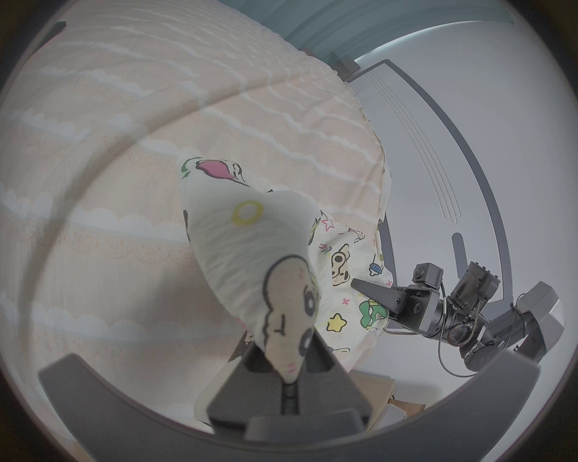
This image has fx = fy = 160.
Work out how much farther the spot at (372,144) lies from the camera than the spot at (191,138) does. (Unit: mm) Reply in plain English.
The depth of the spot at (372,144) exceeds that of the spot at (191,138) by 219 millimeters.
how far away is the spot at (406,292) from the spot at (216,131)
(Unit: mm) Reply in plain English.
Between the spot at (216,131) and the spot at (406,292), the distance is 308 millimeters.
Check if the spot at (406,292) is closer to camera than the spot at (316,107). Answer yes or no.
yes
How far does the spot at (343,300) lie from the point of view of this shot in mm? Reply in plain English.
The estimated depth of the spot at (343,300) from the camera is 157 millimeters.
